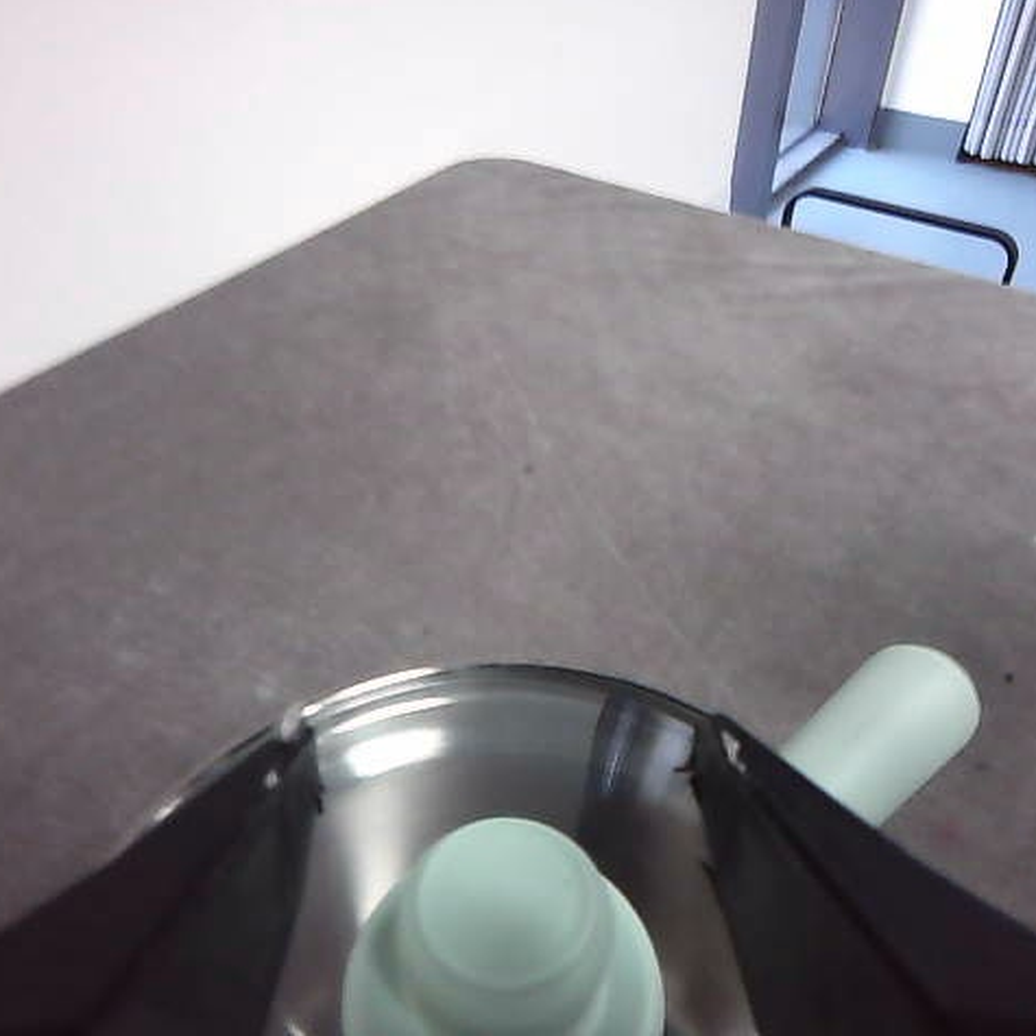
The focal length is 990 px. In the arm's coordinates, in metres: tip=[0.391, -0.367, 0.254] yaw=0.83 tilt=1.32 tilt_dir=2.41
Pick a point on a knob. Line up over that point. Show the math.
Knob: at (504, 949)
Going straight down, the gripper lands at: (527, 916)
Gap right in the picture ≈ -0.004 m
Gap up in the picture ≈ -0.003 m
Picture right, in the arm's axes = (cos(yaw), sin(yaw)) = (cos(0.83), sin(0.83)) = (0.675, 0.738)
Picture up, in the arm's axes = (-sin(yaw), cos(yaw)) = (-0.738, 0.675)
Move = gap right × picture right + gap up × picture up = -0.004 × (0.675, 0.738) + (-0.003) × (-0.738, 0.675) = (0.000, -0.005) m
Goal = tip + move = (0.391, -0.367) + (0.000, -0.005) = (0.391, -0.372) m
Distance to move = √(0.000² + (-0.005)²) = 0.005 m
Lined up before moving (within 0.02 m)? 0.005 < 0.02, so yes
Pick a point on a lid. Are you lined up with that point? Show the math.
Lid: at (452, 753)
Going straight down, the gripper lands at: (527, 916)
Gap right in the picture ≈ -0.017 m
Gap up in the picture ≈ 0.074 m
Picture right, in the arm's axes = (cos(yaw), sin(yaw)) = (cos(0.83), sin(0.83)) = (0.675, 0.738)
Picture up, in the arm's axes = (-sin(yaw), cos(yaw)) = (-0.738, 0.675)
Move = gap right × picture right + gap up × picture up = -0.017 × (0.675, 0.738) + 0.074 × (-0.738, 0.675) = (-0.066, 0.037) m
Goal = tip + move = (0.391, -0.367) + (-0.066, 0.037) = (0.325, -0.330) m
Distance to move = √((-0.066)² + 0.037²) = 0.076 m
Lined up (within 0.02 m)? 0.076 ≥ 0.02, so no
